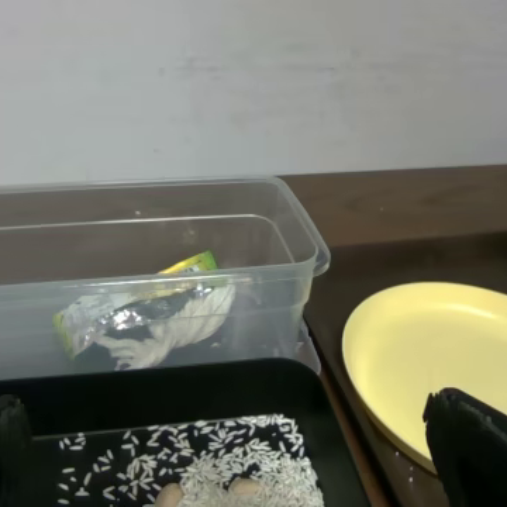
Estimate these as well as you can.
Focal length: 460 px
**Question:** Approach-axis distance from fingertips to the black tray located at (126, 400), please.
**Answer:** 13.0 cm

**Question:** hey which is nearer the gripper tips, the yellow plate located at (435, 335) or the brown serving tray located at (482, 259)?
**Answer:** The yellow plate

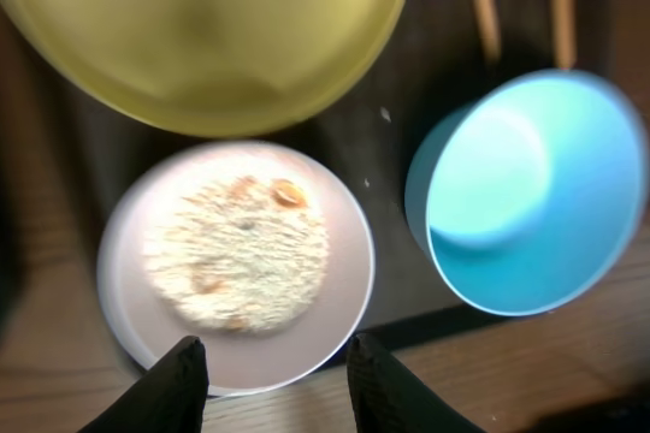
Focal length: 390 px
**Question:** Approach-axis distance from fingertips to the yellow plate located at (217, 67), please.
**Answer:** 13.7 cm

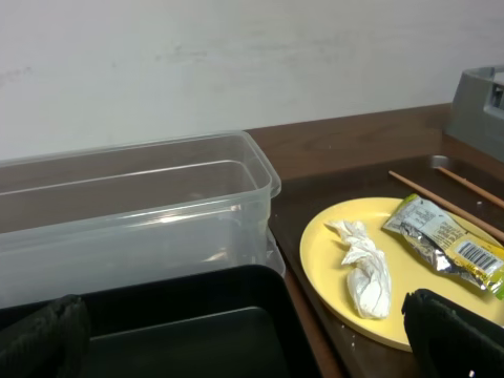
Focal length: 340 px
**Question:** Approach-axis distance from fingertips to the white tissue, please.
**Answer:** 14.0 cm

